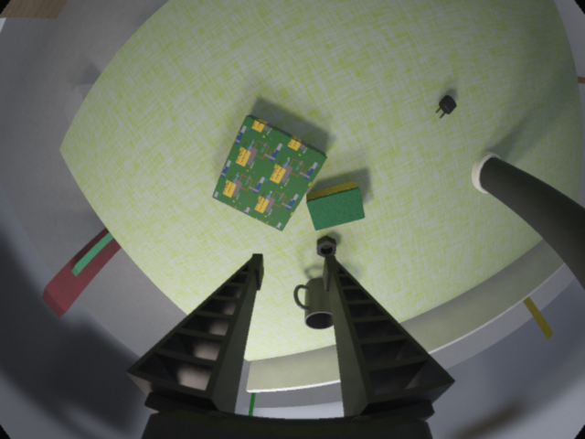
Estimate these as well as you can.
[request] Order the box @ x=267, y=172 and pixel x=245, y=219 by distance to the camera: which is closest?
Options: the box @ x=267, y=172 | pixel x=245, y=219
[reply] the box @ x=267, y=172
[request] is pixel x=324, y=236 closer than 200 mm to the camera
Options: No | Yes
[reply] No
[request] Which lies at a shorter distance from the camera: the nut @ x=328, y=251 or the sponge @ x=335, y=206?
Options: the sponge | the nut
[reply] the sponge
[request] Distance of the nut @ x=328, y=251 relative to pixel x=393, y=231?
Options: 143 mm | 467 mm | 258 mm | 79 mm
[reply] 143 mm
